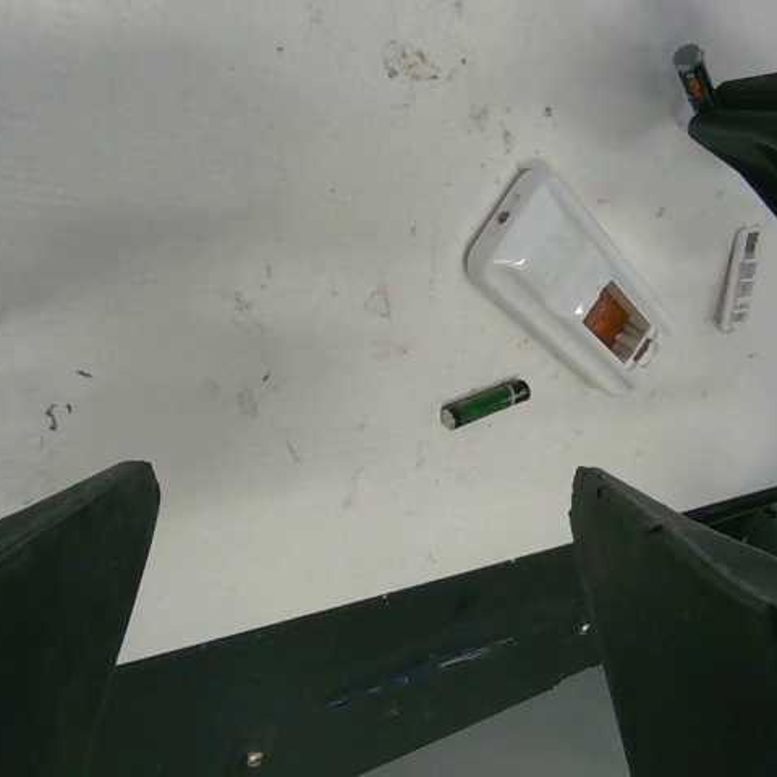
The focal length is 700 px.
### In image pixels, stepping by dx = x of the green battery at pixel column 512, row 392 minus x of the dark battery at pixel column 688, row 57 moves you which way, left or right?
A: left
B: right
A

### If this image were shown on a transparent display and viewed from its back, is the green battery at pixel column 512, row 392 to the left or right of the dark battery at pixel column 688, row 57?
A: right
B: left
A

